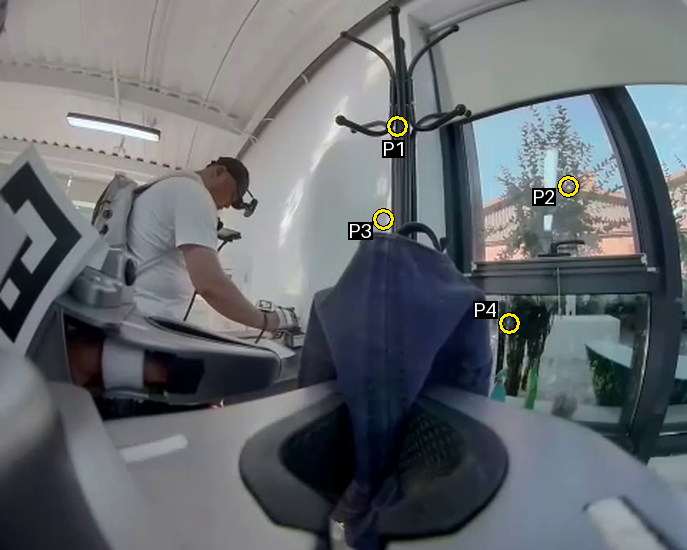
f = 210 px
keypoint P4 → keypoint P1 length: 85.5cm
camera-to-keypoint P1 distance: 36.6cm
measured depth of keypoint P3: 72.1cm
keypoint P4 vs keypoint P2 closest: Keypoint P2
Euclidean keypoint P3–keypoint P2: 69.7cm
